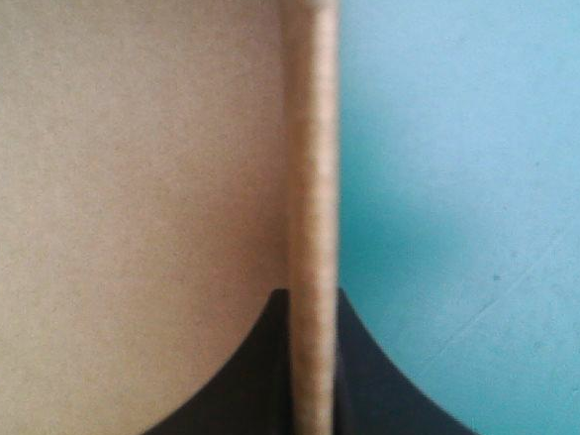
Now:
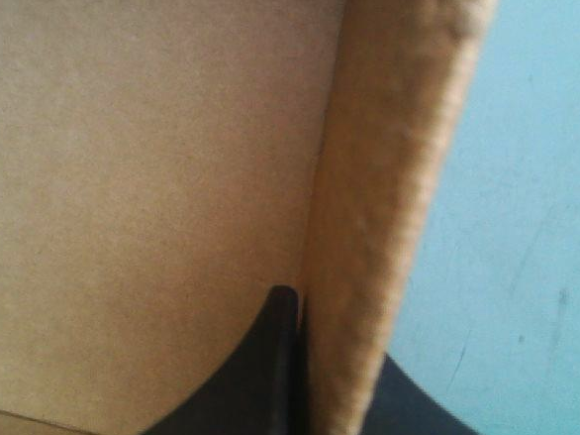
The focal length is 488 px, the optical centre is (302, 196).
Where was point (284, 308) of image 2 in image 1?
on the gripper
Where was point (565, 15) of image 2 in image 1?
out of view
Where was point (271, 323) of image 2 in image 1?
on the gripper
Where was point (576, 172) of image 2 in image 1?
out of view
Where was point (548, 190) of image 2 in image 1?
out of view
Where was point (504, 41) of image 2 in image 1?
out of view
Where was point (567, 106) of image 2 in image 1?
out of view
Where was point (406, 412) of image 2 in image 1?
on the gripper
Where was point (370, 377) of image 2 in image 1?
on the gripper
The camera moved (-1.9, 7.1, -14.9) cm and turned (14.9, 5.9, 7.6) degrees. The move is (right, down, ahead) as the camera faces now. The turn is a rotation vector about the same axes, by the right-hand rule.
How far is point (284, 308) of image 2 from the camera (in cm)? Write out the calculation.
Match in image 1: it moves with the camera, so can't triangulate
Depth ≈ 10.6 cm
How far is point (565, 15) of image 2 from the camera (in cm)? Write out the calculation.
Match in image 1: out of view, so can't triangulate
Depth ≈ 32.0 cm
